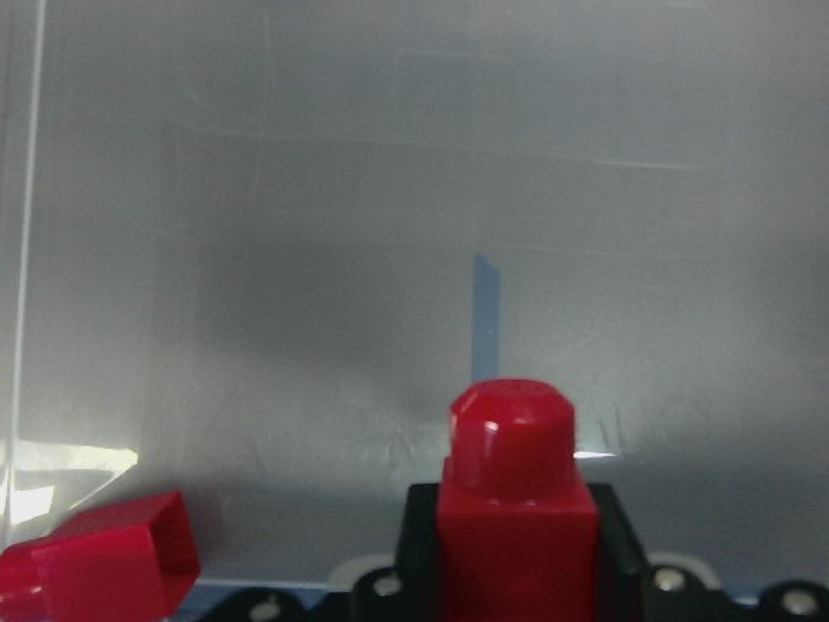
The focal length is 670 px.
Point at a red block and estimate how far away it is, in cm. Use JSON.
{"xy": [516, 517], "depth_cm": 13.7}
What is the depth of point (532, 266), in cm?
24.9
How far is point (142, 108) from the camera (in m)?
0.24
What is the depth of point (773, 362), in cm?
25.6
